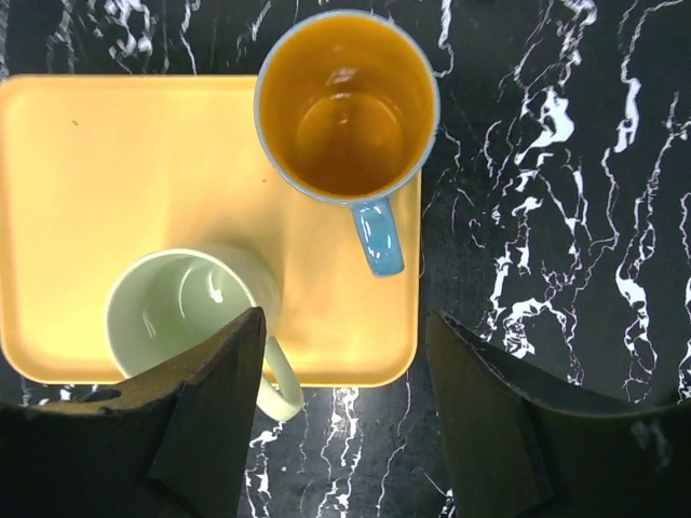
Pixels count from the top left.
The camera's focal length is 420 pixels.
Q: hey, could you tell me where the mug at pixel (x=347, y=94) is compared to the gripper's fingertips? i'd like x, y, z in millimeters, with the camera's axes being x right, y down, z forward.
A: (0, -136, 141)
